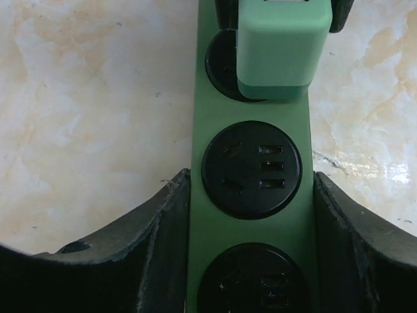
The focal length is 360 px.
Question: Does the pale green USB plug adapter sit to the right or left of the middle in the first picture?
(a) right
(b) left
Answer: a

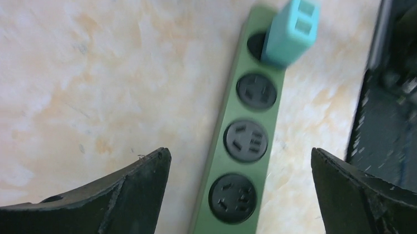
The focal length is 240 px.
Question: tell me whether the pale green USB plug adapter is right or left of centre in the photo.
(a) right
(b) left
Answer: a

